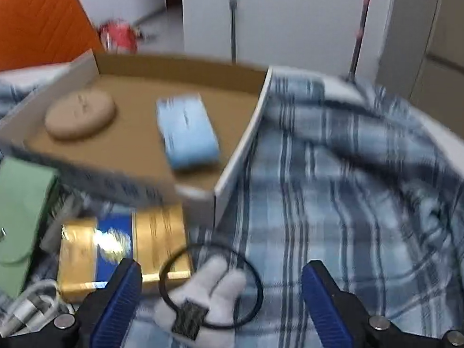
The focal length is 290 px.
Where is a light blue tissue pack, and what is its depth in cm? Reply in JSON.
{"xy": [188, 137], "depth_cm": 22.7}
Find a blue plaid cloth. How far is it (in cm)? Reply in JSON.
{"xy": [362, 204], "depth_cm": 21.8}
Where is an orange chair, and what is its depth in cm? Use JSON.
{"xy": [36, 14], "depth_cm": 66.1}
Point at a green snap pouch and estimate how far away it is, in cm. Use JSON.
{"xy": [15, 222], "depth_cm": 16.9}
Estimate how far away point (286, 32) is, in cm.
116.4
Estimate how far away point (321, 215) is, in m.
0.21
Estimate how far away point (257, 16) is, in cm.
114.1
